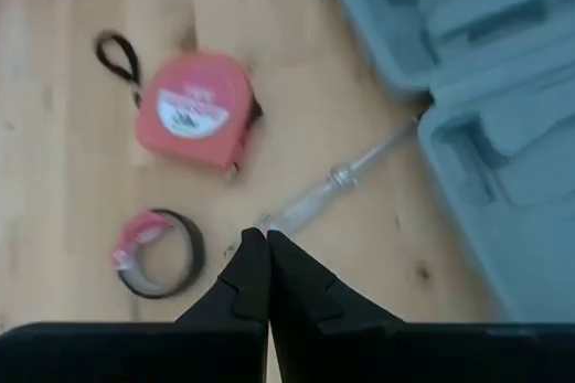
Q1. If the image is covered over from the top downward, is the tape roll hidden before the tape measure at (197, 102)?
A1. no

Q2. Where should a robot be, right or left of the tape measure, to pull it away from the side edge of the picture it's nearest?
A2. right

Q3. For a loop over y counting down from height-1 in top-left-origin pixel coordinates, which is reached first, the tape roll or the tape measure?
A3. the tape roll

